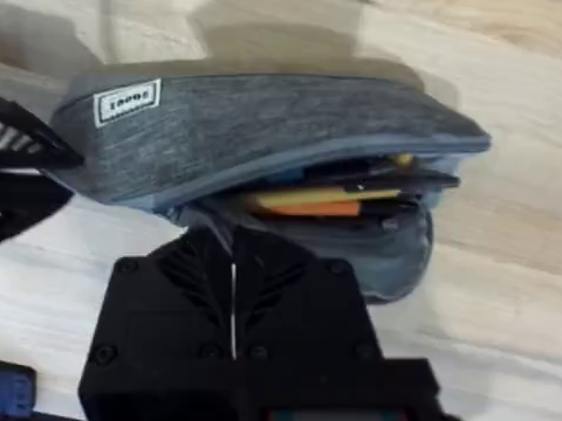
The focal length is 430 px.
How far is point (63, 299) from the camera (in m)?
0.36
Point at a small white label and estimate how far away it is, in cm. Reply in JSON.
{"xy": [117, 103], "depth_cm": 22.5}
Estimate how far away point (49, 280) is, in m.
0.35
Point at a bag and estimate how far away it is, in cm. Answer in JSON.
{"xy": [187, 139], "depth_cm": 20.9}
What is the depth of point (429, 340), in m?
0.37
